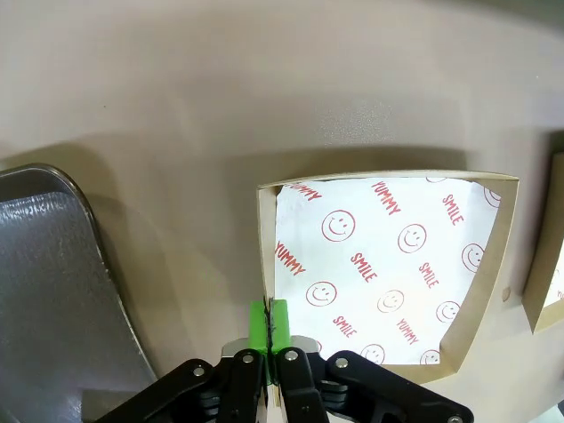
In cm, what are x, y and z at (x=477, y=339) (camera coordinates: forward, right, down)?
(22.1, 16.4, 10.5)

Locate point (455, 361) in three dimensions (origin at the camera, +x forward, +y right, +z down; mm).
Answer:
(182, 120, 102)

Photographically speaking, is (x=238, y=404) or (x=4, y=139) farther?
(x=4, y=139)

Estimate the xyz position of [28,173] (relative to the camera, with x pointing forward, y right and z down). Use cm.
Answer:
(11.7, -11.7, -1.8)

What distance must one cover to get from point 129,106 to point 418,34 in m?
0.14

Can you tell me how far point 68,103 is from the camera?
0.13 metres

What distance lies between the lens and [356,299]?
17.9cm

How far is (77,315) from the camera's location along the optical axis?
0.553ft

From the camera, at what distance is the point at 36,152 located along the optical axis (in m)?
0.14

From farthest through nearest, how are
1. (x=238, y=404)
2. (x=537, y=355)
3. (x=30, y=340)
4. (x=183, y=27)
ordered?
1. (x=537, y=355)
2. (x=30, y=340)
3. (x=183, y=27)
4. (x=238, y=404)

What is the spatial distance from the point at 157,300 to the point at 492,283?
19.6cm

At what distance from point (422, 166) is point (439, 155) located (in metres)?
0.01

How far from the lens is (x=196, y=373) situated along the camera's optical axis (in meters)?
0.09

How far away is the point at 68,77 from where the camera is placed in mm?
125

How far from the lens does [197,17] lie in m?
0.12

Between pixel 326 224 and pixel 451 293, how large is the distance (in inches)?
3.80

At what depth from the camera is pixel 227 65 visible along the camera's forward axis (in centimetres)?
13.4

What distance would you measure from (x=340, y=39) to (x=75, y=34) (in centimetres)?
12.9

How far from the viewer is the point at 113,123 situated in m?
0.14

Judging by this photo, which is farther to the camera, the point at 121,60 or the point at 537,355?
the point at 537,355

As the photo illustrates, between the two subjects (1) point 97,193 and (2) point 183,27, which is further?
(1) point 97,193

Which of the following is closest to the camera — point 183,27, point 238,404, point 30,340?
point 238,404

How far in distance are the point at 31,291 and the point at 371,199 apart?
21.5cm
